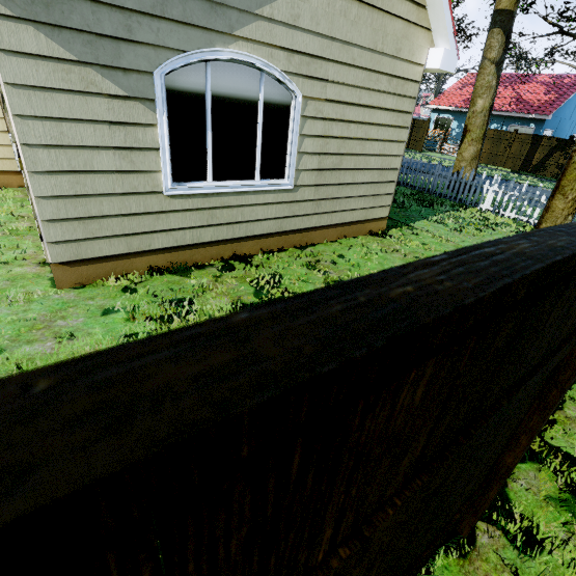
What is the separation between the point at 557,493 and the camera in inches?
91.0

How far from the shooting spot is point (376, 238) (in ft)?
22.4

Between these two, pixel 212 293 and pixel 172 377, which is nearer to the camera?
pixel 172 377

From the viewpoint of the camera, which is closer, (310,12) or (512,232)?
(310,12)

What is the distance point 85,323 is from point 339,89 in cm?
468

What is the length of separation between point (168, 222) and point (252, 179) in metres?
1.37

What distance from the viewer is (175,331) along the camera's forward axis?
0.85ft

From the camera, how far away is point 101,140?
11.9 feet

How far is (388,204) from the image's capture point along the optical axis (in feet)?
22.8

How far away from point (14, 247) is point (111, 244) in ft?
6.26

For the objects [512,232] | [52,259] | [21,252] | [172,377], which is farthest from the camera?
[512,232]

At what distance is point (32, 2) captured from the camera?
2.93m

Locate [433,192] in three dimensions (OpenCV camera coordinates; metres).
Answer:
(5.19, -3.41, 11.56)

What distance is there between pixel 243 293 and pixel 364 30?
422 centimetres

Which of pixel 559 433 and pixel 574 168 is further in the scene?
pixel 574 168

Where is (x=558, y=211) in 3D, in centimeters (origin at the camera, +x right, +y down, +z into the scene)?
(571, -162, 671)

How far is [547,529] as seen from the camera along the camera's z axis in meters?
2.06

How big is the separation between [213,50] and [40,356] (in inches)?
144

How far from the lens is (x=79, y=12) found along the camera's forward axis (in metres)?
3.11

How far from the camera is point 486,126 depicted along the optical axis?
40.1 feet

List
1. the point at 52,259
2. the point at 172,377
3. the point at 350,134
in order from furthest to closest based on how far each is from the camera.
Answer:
the point at 350,134 → the point at 52,259 → the point at 172,377

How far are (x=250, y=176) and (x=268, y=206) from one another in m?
0.53

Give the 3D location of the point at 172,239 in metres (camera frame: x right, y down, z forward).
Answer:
(-1.54, -0.66, 4.57)
